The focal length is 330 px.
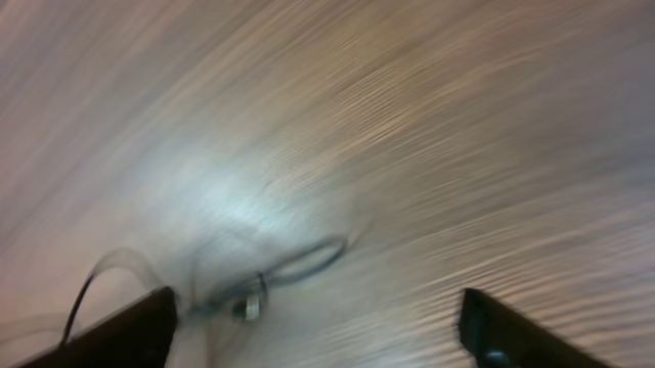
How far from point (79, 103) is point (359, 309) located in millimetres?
391

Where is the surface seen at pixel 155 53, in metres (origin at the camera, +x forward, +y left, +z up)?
(0.339, 0.174, 0.134)

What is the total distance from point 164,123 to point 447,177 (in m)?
0.28

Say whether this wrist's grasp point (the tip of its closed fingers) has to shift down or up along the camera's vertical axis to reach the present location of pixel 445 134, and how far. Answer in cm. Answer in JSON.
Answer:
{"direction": "up", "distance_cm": 7.2}

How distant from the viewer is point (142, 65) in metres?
0.35

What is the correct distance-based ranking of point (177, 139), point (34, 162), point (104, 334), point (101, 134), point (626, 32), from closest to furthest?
point (104, 334) < point (626, 32) < point (177, 139) < point (101, 134) < point (34, 162)

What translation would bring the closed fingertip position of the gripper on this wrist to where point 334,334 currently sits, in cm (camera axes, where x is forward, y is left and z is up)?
(20.4, -0.9, -10.2)

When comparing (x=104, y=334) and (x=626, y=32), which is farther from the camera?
(x=626, y=32)

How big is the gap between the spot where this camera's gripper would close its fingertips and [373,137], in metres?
0.19

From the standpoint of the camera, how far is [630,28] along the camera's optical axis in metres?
0.20

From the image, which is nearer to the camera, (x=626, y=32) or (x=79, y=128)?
(x=626, y=32)

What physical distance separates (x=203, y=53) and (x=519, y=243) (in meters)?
0.32

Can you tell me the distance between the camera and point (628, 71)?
207mm

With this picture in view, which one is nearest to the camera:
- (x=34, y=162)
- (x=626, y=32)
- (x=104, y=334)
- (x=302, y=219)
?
(x=104, y=334)

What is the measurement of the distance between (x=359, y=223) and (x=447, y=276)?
8.0 centimetres

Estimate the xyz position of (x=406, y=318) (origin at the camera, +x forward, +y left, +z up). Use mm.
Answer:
(274, -68, -112)

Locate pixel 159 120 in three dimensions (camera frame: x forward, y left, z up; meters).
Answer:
(0.346, 0.173, 0.066)

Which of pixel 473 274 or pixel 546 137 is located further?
pixel 473 274

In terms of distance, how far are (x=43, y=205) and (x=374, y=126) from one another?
1.461ft

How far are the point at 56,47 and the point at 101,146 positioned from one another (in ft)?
0.44

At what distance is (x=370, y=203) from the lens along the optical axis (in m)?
0.27

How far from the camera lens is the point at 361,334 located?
28.9 centimetres

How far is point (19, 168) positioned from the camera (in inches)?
17.28

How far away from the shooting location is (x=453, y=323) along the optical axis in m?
0.26

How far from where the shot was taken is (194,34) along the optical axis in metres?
0.32

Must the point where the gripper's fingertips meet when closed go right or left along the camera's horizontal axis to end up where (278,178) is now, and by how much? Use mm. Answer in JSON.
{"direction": "left", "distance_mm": 41}

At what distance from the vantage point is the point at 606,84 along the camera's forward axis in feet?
0.69
